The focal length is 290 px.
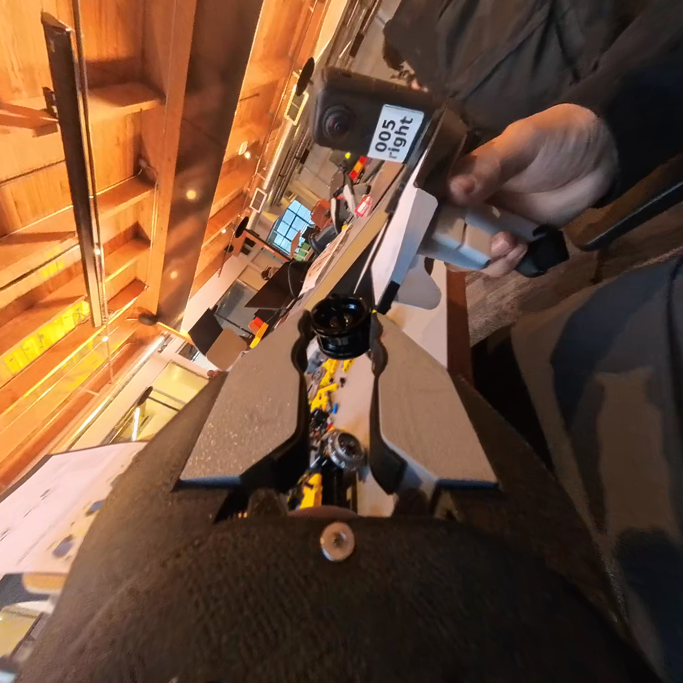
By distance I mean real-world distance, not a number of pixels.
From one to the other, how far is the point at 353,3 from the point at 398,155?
7.263 meters

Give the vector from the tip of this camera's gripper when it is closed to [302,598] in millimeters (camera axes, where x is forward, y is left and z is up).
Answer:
(-109, 6, -54)

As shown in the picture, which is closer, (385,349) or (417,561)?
(417,561)

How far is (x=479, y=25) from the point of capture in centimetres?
68.3

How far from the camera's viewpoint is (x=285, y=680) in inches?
1.45

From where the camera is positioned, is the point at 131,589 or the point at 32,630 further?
the point at 32,630

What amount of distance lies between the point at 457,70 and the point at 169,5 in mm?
4018

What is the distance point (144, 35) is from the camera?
3.122 metres

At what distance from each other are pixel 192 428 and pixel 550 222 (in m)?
0.243

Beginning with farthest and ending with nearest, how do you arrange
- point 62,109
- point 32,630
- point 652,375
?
point 62,109, point 32,630, point 652,375

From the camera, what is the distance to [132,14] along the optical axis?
9.489 ft

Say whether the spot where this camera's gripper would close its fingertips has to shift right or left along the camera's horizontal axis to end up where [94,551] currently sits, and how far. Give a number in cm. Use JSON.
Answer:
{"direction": "left", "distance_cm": 4.4}

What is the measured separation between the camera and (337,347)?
140mm

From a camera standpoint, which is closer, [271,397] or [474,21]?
[271,397]

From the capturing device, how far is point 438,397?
84mm

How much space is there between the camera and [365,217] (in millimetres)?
649

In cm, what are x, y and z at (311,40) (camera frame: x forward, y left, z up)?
(495.6, 52.0, 520.2)

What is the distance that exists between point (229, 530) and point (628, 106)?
0.298 m

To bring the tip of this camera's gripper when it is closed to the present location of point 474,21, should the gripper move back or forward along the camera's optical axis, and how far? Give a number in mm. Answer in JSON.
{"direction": "forward", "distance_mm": 541}

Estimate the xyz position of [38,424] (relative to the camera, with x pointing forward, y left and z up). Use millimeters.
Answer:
(4728, 4998, -1376)

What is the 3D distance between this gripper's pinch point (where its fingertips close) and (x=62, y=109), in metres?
3.735

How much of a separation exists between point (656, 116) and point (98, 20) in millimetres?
4457

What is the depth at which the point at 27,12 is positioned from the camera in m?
2.138

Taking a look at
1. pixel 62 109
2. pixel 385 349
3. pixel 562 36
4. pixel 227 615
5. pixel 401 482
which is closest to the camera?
pixel 227 615

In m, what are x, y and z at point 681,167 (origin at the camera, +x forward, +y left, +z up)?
(0.210, -0.249, 0.128)

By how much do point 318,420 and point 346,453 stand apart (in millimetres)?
152

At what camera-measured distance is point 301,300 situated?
976 millimetres
